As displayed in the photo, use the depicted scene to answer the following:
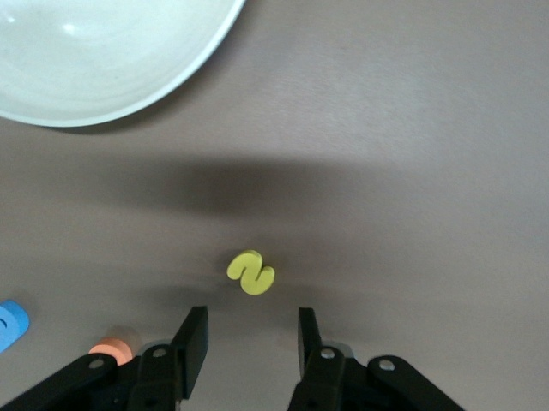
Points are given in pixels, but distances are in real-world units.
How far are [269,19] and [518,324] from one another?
0.712 feet

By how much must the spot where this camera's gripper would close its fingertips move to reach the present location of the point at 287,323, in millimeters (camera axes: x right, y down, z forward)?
(17, 10, 33)

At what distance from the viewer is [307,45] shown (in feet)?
0.554

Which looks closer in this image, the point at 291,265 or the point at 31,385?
the point at 291,265

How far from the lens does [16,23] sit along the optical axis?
6.90 inches

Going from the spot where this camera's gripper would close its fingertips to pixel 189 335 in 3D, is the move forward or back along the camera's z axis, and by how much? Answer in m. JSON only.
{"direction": "back", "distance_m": 0.035}

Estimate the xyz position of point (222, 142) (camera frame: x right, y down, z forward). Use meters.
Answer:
(-0.029, -0.035, 0.181)

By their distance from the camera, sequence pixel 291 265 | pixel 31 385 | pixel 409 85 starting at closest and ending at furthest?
1. pixel 409 85
2. pixel 291 265
3. pixel 31 385

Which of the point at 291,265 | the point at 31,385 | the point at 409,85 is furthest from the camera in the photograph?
the point at 31,385

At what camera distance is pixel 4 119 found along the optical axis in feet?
0.615

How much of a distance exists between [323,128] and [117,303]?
16.2cm

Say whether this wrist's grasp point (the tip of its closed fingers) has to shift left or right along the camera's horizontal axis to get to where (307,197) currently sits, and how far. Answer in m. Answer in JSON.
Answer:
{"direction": "right", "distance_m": 0.028}

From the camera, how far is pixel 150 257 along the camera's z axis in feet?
0.643

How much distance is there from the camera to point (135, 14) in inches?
6.72

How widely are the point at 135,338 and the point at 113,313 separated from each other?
21 mm

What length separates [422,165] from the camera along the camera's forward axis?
176 millimetres

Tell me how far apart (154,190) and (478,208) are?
0.179 metres

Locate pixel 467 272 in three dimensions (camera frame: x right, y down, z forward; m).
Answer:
(0.107, 0.037, 0.184)

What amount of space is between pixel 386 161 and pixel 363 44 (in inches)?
2.38

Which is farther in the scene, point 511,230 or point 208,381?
point 208,381

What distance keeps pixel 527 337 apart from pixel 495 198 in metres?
0.085

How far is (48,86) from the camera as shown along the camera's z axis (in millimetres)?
176

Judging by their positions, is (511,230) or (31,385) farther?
(31,385)

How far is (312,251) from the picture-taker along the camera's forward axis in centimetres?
18.8

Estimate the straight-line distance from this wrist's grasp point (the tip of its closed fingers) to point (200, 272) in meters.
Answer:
0.051

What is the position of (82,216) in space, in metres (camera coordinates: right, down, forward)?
(-0.114, 0.006, 0.195)

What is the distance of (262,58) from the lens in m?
0.172
